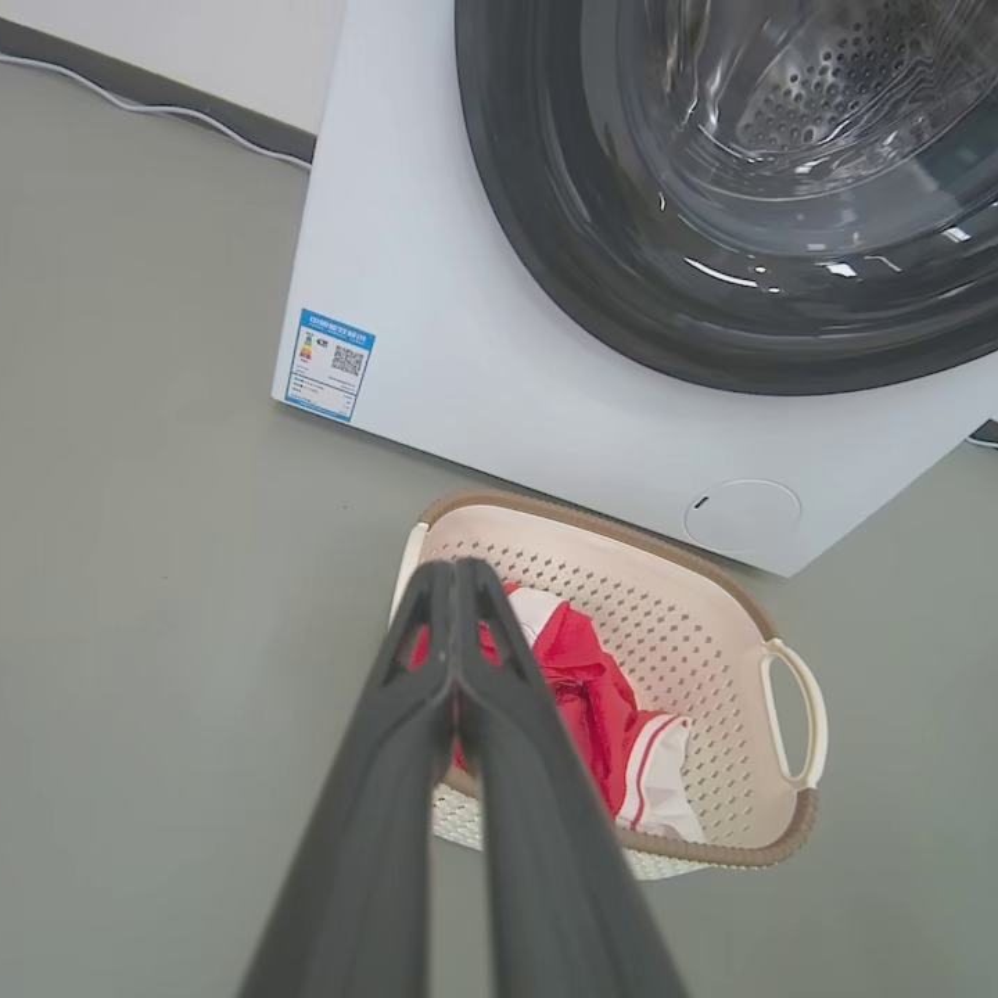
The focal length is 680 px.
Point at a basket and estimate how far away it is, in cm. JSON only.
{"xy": [685, 632], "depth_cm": 59.1}
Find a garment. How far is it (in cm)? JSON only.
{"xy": [629, 739], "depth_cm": 51.5}
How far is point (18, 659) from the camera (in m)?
0.495
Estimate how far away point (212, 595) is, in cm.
58.1
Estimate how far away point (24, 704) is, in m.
0.475
